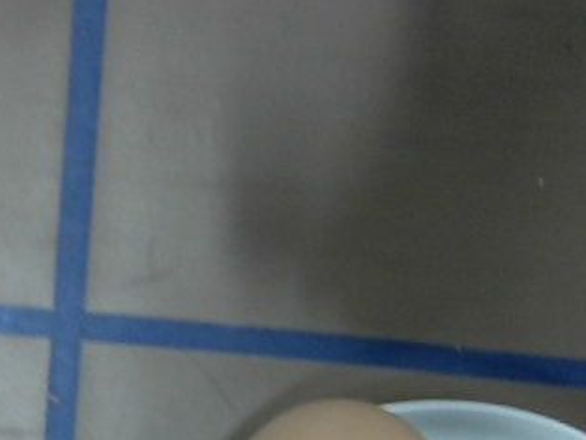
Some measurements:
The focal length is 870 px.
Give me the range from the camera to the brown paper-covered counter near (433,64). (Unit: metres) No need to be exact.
approximately 0.26 m
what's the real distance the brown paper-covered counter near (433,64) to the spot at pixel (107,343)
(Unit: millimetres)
approximately 131 mm
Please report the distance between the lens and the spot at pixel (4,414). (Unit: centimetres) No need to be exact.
approximately 27 cm
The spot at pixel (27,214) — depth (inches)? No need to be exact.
approximately 10 in
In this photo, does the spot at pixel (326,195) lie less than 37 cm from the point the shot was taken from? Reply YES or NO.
YES
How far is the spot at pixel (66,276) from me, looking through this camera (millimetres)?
approximately 266 mm
